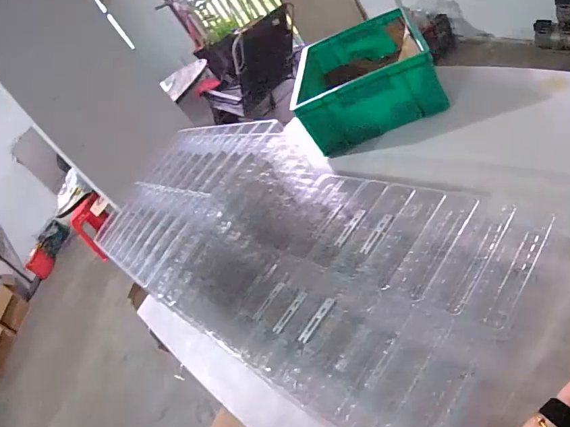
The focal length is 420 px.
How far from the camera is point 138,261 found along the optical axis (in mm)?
720

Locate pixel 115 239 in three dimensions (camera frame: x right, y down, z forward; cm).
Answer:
(-36.6, 3.8, 83.9)

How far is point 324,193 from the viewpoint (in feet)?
2.380

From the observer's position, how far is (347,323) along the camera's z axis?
1.686ft

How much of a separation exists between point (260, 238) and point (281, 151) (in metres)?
0.158

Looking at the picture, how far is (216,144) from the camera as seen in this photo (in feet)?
2.712

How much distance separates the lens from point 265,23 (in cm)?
233.6

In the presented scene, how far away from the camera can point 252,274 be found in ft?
2.233

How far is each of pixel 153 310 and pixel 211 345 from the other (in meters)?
0.287

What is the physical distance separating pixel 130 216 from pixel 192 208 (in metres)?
0.251

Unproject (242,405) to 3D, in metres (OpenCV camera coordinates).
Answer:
(-0.082, 0.299, 0.620)

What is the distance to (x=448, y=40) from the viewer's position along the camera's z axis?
8.504 ft

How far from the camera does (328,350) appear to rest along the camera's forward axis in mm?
508

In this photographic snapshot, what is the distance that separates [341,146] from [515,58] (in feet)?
6.893

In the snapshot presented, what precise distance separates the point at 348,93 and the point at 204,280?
45.3 centimetres

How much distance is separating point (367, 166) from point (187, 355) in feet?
1.706

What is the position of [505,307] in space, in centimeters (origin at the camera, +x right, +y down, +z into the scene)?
(24.7, 10.2, 41.2)

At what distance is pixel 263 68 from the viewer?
269.4 cm
